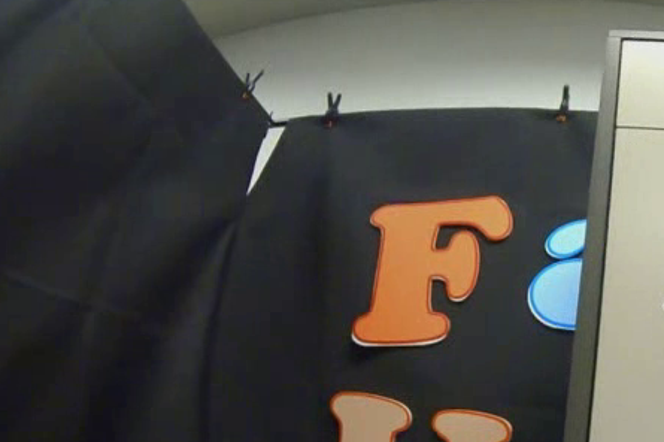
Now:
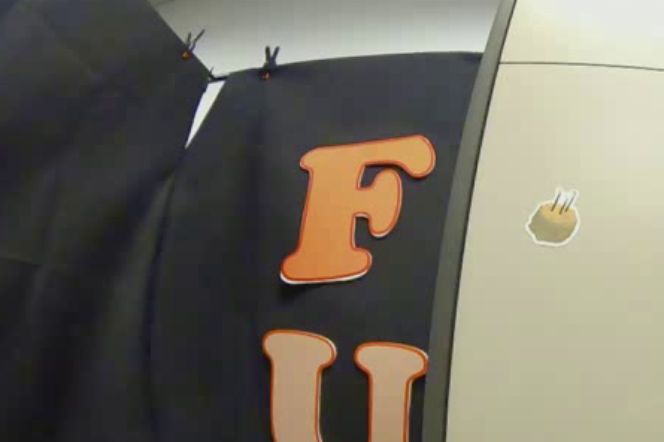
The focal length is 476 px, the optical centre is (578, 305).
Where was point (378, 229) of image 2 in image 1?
[455, 293]
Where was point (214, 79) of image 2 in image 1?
[274, 124]
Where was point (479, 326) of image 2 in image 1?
[619, 408]
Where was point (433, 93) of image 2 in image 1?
[506, 152]
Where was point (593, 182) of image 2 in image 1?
out of view
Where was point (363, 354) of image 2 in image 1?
[441, 421]
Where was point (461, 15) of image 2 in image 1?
[529, 70]
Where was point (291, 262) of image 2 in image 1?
[363, 323]
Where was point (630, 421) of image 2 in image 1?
out of view
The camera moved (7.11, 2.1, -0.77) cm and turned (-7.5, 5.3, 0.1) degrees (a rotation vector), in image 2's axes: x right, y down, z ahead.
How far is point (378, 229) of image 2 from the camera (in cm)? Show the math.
Same point in image 1: (455, 293)
Lens distortion: too large to triangulate
Estimated depth ≈ 80.8 cm
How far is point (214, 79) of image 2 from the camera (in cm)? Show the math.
Same point in image 1: (274, 124)
Lens distortion: too large to triangulate
Estimated depth ≈ 80.3 cm
